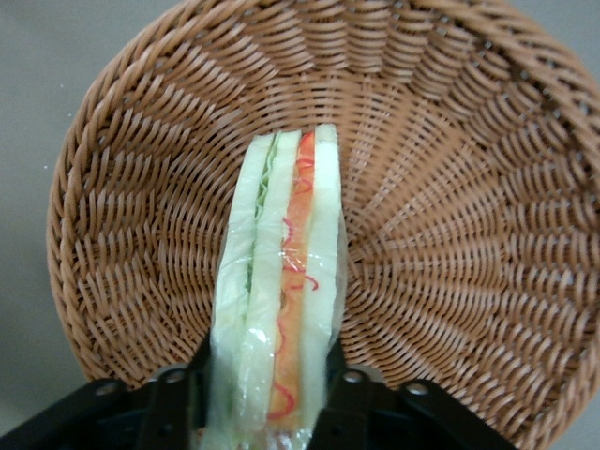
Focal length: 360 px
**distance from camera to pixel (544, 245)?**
194 mm

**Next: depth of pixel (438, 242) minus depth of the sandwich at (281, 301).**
73 mm

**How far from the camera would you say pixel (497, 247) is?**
208 mm

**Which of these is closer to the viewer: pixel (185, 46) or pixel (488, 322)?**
pixel (185, 46)

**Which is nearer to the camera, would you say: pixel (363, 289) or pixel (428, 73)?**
pixel (428, 73)

